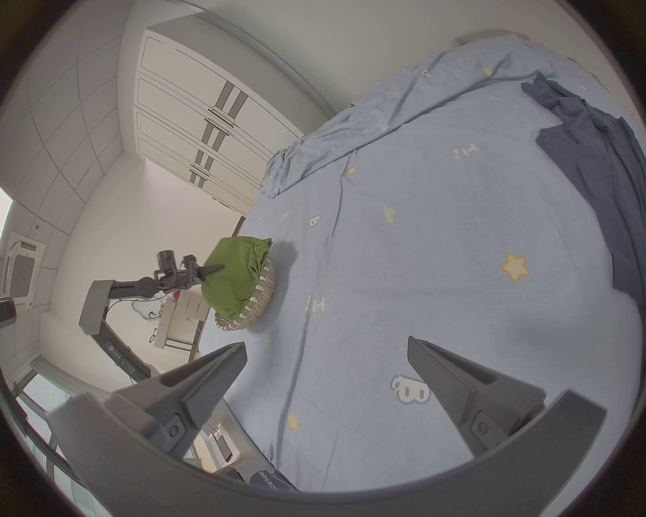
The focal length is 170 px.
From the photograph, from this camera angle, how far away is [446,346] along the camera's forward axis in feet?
0.555

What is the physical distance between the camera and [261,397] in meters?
0.339

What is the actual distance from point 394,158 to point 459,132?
16.7 centimetres

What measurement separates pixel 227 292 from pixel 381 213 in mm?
462

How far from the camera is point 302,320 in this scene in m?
0.359

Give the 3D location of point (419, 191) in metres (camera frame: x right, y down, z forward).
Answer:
(0.183, -0.126, 0.288)

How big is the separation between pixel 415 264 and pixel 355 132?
1.709ft

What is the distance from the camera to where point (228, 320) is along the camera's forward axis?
505 millimetres

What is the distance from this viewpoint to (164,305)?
2299 mm

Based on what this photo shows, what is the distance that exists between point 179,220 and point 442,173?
11.159 feet

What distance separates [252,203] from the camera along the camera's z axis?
6.604ft

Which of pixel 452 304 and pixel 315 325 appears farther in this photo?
pixel 315 325

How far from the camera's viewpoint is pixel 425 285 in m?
0.221

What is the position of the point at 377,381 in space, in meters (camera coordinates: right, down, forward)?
(0.078, 0.171, 0.206)

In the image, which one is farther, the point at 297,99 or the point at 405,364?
the point at 297,99

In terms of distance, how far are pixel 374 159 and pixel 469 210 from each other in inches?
11.97

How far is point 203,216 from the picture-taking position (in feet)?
8.479

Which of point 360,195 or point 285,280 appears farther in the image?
point 285,280

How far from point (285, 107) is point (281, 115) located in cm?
9.8

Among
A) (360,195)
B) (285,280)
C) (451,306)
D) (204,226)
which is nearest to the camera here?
(451,306)

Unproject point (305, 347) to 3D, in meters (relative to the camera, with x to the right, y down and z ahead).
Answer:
(-0.033, 0.176, 0.323)

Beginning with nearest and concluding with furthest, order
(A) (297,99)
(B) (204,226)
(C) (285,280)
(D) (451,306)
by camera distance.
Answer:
(D) (451,306) < (C) (285,280) < (A) (297,99) < (B) (204,226)

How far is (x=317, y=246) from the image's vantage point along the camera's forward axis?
1.428 feet
